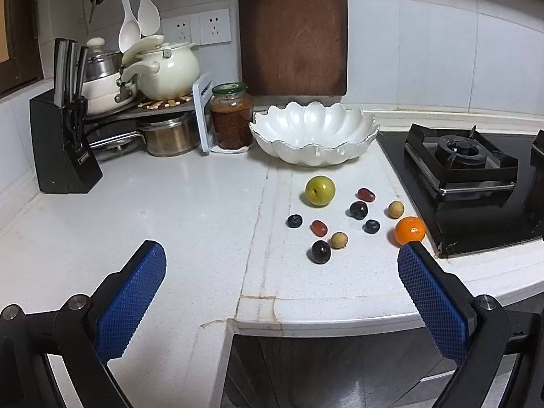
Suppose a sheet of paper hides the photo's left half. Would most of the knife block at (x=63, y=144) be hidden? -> Yes
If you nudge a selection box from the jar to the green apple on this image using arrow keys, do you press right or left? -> Right
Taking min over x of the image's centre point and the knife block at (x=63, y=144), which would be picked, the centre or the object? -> The object
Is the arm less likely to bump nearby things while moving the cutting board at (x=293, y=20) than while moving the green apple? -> No
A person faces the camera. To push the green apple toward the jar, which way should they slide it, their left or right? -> Right
